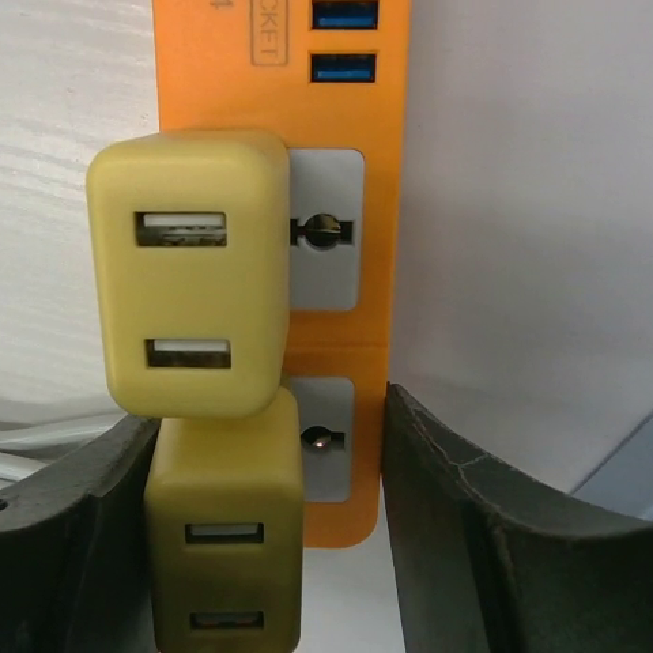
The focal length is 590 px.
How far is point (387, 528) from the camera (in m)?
0.06
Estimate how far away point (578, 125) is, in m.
0.14
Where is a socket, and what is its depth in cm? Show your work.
Pixel: (327, 169)
Edge pixels: (327, 148), (327, 310)
Apparent size = 310 - 148 = 162 px
Physical size ≈ 3.3 cm
Depth = focal length × physical size / apparent size = 590 × 3.3 / 162 = 12.0 cm
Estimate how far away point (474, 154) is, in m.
0.15
